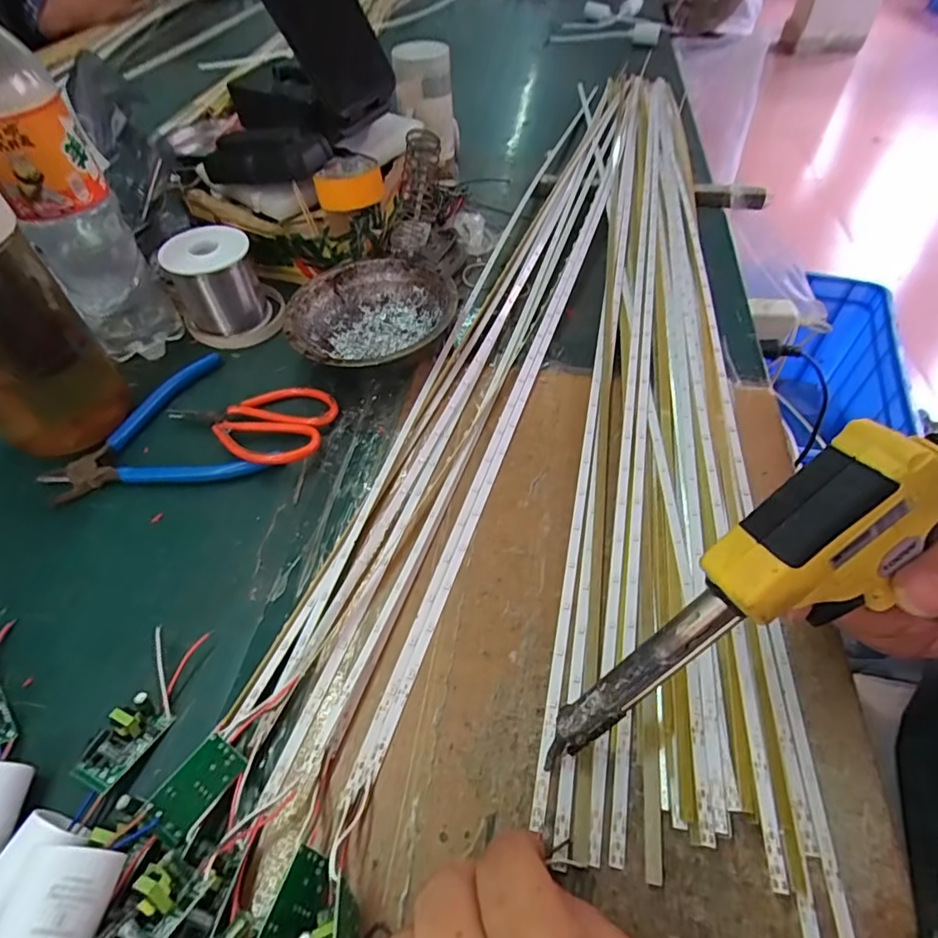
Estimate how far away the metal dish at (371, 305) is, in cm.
41.4
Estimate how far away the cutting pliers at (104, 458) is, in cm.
36.2
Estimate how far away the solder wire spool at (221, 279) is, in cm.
43.0
